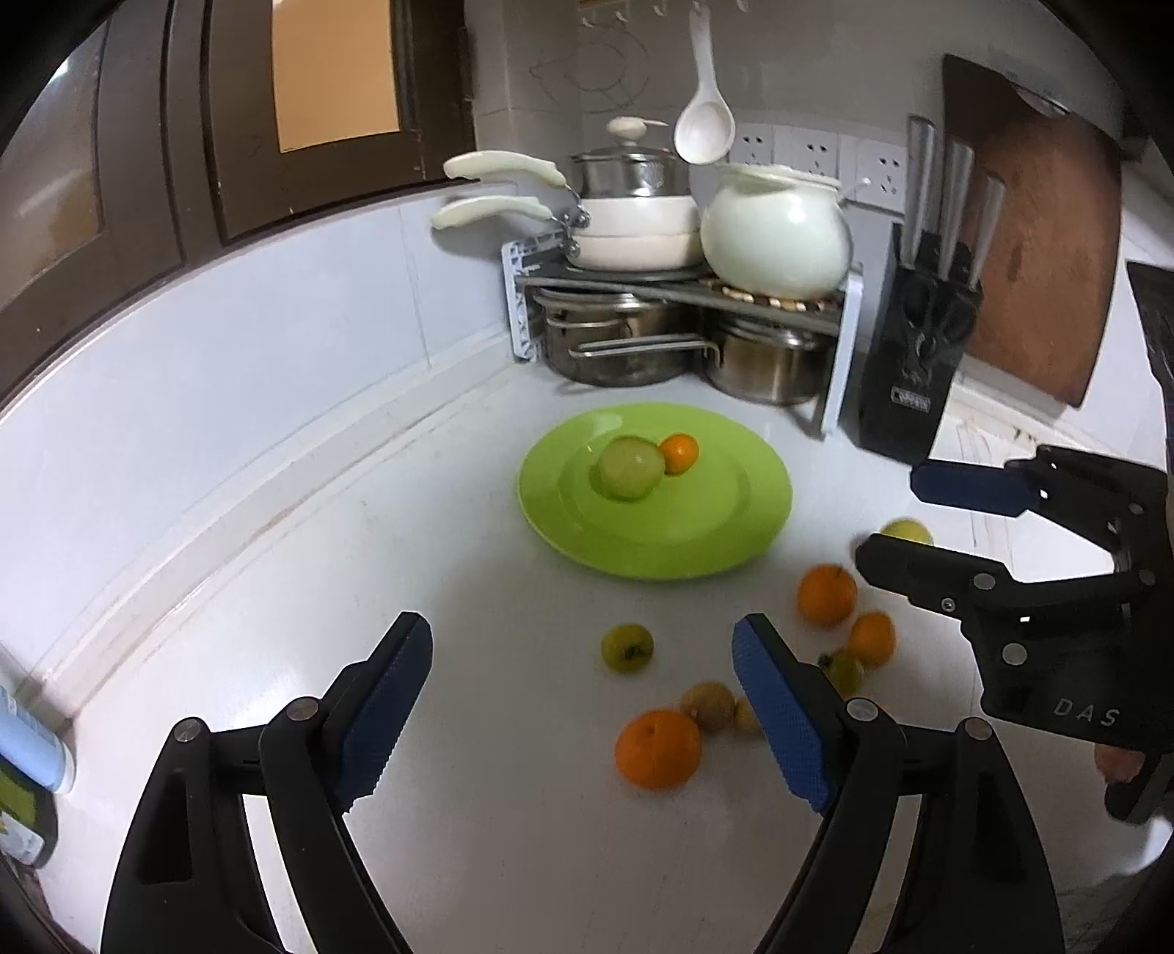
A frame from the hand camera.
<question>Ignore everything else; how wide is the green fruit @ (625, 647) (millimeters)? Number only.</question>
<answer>29</answer>
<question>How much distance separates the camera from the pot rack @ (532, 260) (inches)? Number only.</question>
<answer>19.8</answer>
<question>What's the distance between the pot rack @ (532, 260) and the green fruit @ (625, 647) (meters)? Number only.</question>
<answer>0.471</answer>
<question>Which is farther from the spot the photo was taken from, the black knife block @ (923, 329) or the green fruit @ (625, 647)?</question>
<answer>black knife block</answer>
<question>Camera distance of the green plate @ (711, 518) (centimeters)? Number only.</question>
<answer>33.3</answer>
